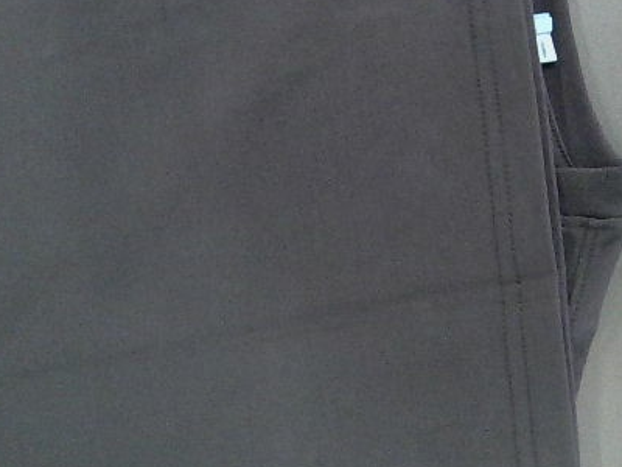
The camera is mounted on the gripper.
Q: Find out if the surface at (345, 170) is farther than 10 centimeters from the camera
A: Yes.
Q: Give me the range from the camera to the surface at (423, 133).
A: Approximately 26.9 centimeters.
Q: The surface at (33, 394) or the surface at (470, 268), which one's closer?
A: The surface at (470, 268).
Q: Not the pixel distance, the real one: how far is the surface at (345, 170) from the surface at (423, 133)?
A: Approximately 3.3 centimeters.
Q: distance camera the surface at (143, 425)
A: Approximately 29.8 centimeters.
